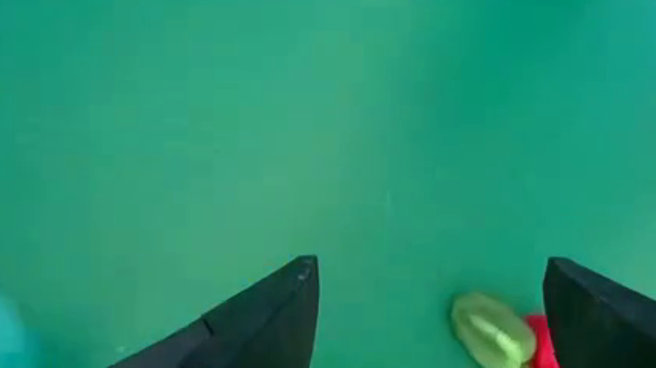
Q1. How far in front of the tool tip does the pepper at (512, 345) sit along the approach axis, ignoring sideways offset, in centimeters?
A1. Approx. 8.7 centimeters.

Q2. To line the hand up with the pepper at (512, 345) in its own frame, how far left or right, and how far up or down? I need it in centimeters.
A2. You'd move 4.3 centimeters to the right and 8.3 centimeters down.

